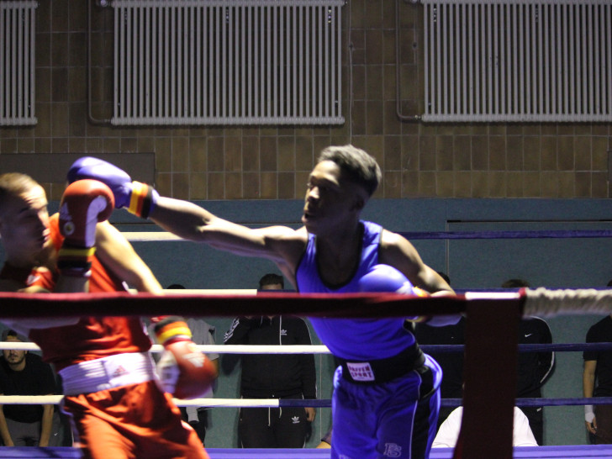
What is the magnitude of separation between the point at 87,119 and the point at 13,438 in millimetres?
3179

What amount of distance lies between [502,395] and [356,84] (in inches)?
333

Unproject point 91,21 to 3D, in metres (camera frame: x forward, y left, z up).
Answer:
(10.49, 1.74, 1.68)

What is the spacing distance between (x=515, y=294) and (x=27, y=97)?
8762 millimetres

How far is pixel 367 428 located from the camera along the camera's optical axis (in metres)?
3.51

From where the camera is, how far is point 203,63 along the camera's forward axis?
10.5 m

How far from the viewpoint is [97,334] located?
3170 mm

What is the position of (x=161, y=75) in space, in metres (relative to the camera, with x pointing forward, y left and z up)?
(10.53, 1.17, 1.25)

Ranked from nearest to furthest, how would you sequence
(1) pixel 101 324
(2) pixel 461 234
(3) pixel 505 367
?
(3) pixel 505 367
(1) pixel 101 324
(2) pixel 461 234

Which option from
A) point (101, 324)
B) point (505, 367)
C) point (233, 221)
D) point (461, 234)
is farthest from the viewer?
point (233, 221)

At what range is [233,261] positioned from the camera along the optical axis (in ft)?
34.5

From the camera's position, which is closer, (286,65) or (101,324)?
(101,324)

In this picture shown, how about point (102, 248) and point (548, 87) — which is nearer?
point (102, 248)

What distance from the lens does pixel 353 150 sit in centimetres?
365

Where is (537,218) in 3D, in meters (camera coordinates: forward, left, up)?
(10.22, -1.82, 0.09)

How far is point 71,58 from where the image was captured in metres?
10.5

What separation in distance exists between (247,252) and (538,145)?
7017 mm

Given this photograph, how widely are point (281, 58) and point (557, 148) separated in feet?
7.64

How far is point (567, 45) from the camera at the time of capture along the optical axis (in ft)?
34.2

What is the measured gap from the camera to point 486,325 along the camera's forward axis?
2096 millimetres

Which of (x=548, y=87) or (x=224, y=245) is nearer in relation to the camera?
(x=224, y=245)

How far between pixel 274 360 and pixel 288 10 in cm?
314

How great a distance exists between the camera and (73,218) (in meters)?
2.97
